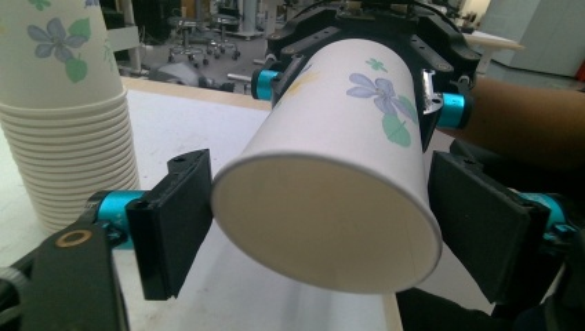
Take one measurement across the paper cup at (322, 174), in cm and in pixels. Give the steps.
Actual size ≈ 6.5 cm
Endpoints: (213, 194), (422, 156)
Size in pixels = sqrt((422 - 213)^2 + (194 - 156)^2) = 212 px
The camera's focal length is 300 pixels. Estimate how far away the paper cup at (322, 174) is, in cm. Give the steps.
Depth = focal length * actual size / size in pixels = 300 * 6.5 / 212 = 9.2 cm
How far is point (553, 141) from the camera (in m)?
0.29
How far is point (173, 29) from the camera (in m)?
3.33
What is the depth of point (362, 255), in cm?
9.7
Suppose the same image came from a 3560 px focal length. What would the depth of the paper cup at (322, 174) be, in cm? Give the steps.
Depth = focal length * actual size / size in pixels = 3560 * 6.5 / 212 = 109.2 cm
